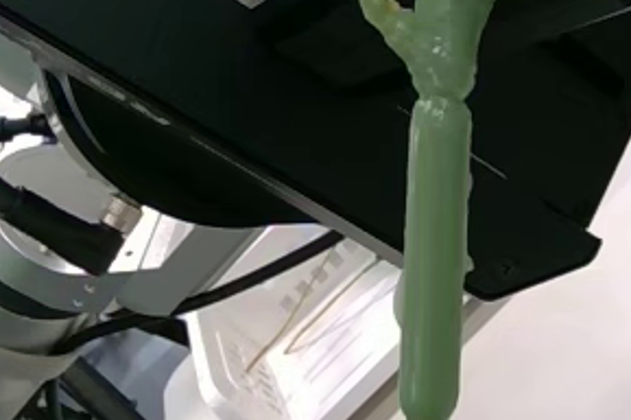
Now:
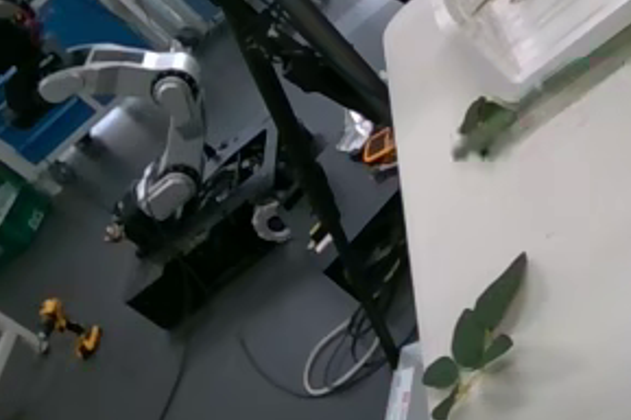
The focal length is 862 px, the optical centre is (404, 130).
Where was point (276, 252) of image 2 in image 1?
out of view
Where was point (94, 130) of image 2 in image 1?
out of view
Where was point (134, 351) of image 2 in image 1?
out of view
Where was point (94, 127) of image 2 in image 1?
out of view
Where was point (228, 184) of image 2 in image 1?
out of view
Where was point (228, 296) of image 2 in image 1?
out of view
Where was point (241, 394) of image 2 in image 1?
out of view
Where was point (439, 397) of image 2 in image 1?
out of view
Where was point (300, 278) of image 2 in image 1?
out of view
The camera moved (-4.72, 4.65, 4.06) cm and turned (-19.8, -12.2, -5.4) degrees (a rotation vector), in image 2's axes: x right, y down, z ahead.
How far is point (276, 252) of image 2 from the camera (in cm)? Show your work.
Match in image 1: out of view, so can't triangulate
Estimated depth ≈ 260.2 cm
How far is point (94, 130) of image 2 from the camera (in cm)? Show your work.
Match in image 1: out of view, so can't triangulate
Estimated depth ≈ 493.8 cm
